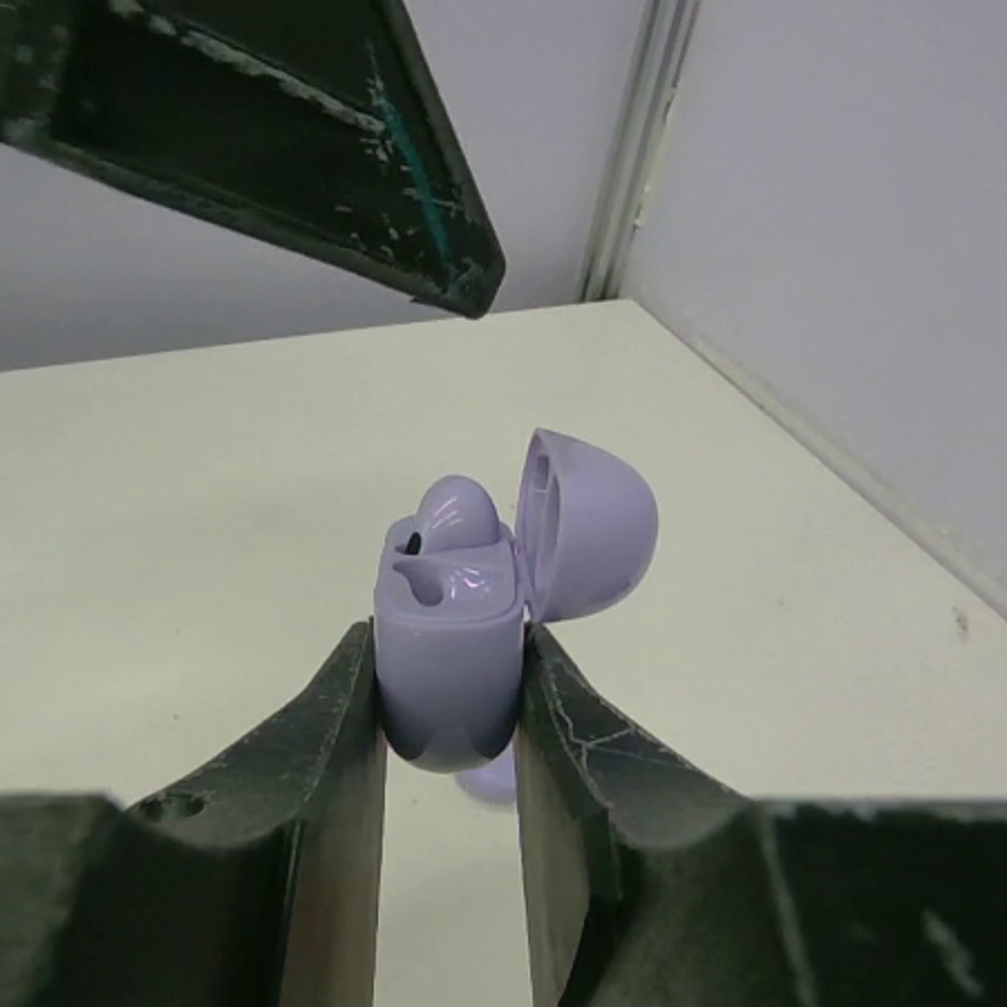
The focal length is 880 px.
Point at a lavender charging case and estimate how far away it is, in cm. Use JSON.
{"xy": [462, 580], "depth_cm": 12.2}
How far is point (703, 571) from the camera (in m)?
0.581
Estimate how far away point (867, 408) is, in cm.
66.0
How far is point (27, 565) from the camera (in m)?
0.504
